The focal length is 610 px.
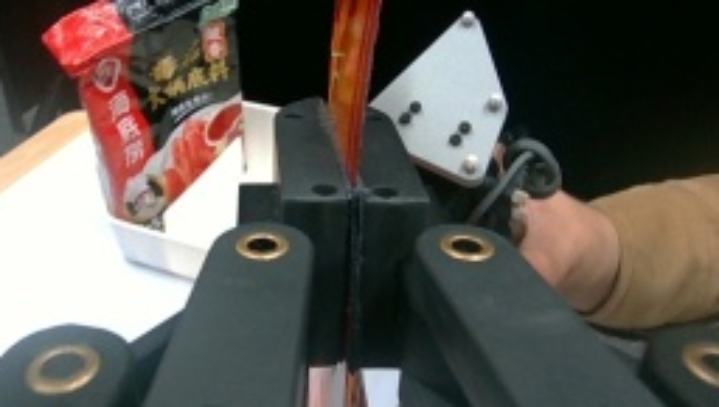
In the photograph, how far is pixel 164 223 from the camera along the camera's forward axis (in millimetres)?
466

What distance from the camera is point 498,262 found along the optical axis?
7.7 centimetres

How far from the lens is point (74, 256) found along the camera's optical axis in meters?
0.490

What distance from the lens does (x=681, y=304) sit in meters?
0.367

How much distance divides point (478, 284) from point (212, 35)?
42.1 centimetres

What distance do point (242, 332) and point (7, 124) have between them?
7.095 feet

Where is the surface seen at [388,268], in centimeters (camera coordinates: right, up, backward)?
(0.4, -0.9, -8.9)

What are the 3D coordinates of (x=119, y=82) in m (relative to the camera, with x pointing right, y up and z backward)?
(-0.168, 0.085, -0.408)

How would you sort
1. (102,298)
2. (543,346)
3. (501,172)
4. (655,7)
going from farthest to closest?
(655,7) > (102,298) > (501,172) > (543,346)

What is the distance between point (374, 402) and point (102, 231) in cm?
28.2

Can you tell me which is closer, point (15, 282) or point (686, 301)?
point (686, 301)

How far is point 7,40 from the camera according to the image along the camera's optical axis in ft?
4.447

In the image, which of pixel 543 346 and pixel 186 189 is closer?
pixel 543 346

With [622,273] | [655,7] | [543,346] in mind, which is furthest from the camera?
[655,7]

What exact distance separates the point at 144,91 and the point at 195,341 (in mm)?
411

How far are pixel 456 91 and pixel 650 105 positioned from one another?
2.440 ft

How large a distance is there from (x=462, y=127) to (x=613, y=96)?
744mm

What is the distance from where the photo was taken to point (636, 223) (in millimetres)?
363

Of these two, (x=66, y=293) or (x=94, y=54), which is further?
(x=66, y=293)

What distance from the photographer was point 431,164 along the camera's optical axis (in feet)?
0.789

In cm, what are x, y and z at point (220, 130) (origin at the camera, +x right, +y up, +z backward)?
(-11.7, 6.1, -49.9)

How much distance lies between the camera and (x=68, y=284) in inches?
18.30

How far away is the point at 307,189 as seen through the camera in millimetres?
89
